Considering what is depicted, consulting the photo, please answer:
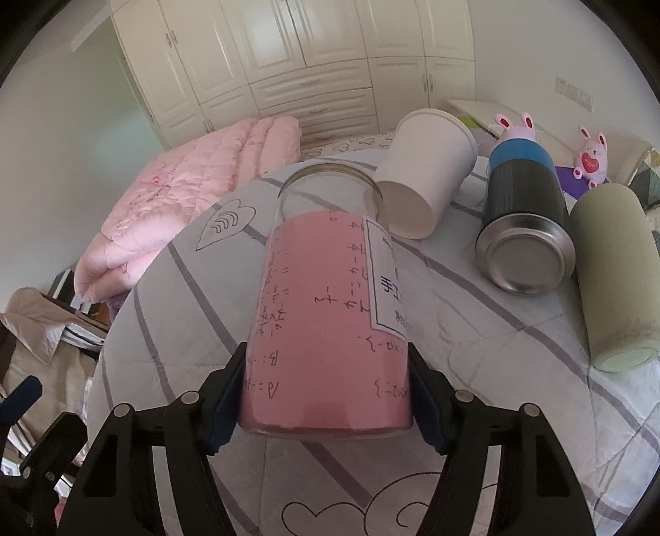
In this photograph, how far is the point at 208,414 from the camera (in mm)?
67

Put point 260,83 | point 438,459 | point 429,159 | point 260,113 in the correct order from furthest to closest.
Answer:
point 260,113 > point 260,83 > point 429,159 > point 438,459

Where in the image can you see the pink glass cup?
(330, 305)

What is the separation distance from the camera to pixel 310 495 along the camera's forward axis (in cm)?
9.1

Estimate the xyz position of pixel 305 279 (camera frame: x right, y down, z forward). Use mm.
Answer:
(-7, -1, 91)

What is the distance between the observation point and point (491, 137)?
2.565 ft

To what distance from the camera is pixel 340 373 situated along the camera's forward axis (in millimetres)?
73

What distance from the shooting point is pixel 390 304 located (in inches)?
3.60

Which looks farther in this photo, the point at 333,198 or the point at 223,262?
the point at 223,262

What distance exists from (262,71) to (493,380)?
1.860 m

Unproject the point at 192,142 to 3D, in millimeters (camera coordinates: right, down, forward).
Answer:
(-764, -806, 1148)

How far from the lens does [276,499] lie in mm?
91

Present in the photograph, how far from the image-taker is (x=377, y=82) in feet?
4.167

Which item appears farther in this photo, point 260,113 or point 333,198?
point 260,113

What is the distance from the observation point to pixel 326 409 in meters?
0.068

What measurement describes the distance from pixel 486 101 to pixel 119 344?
207.0cm

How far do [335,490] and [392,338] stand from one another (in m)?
0.081

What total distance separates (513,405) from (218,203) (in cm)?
31.5
